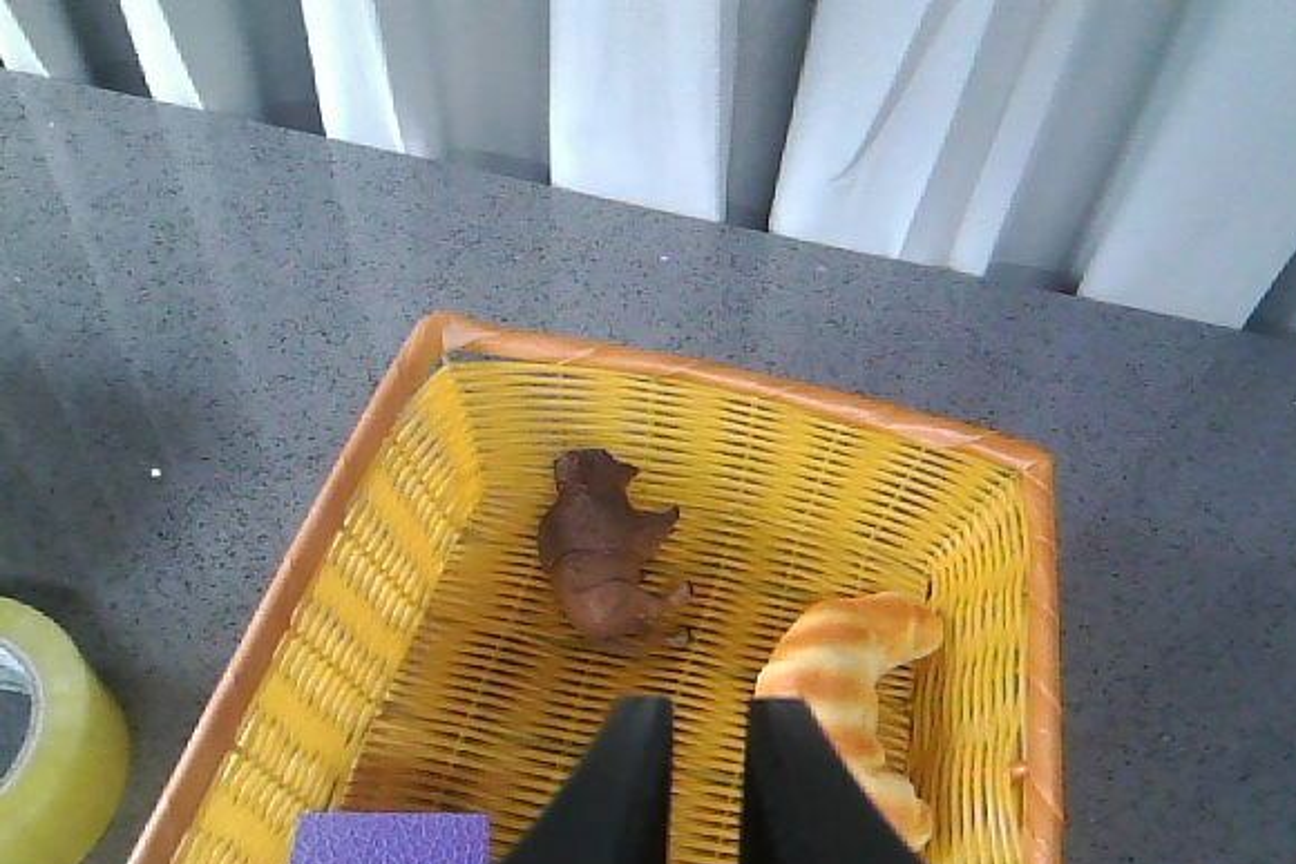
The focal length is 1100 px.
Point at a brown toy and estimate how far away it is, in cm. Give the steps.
Position in the image: (597, 541)
Edges: (615, 458), (615, 639)
Apparent size = 639 - 458 = 181 px
Actual size ≈ 7.9 cm
Distance from the camera = focal length · actual size / apparent size = 1100 · 7.9 / 181 = 48.0 cm
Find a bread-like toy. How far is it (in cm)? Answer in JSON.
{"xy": [841, 646], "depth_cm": 43.9}
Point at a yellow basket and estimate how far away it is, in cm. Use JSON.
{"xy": [410, 675], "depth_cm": 44.7}
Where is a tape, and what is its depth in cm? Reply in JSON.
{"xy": [61, 786], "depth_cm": 38.5}
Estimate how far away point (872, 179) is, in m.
0.594
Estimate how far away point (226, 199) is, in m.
0.608
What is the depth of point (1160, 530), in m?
0.551
